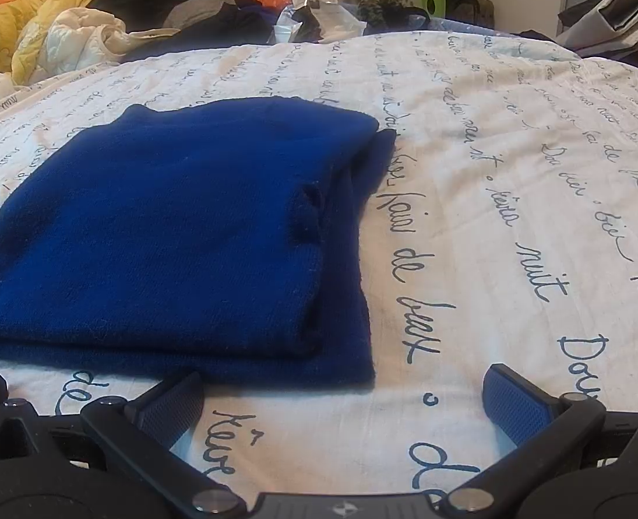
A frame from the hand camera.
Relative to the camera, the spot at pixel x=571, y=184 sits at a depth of 267 mm.
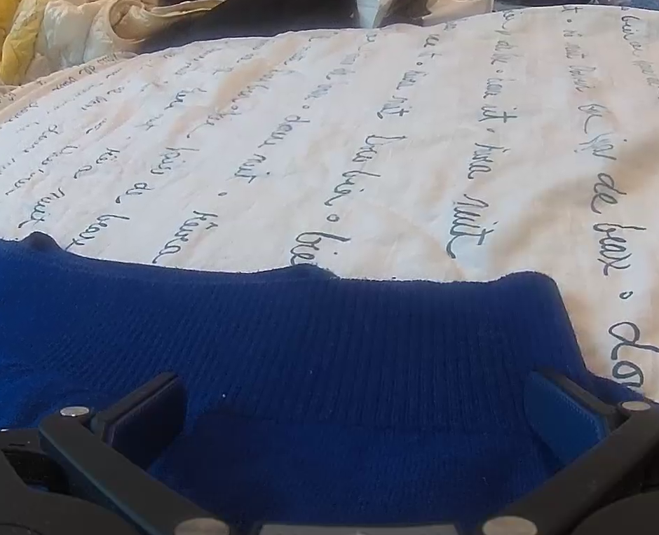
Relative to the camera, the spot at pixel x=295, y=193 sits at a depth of 273 mm.
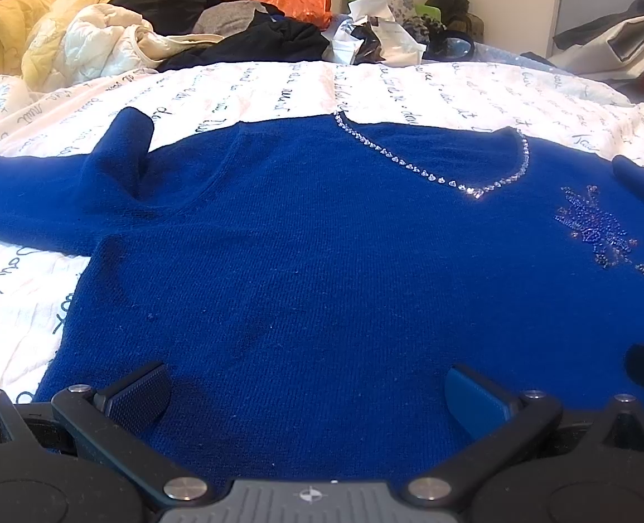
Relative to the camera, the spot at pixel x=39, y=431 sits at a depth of 77 mm.
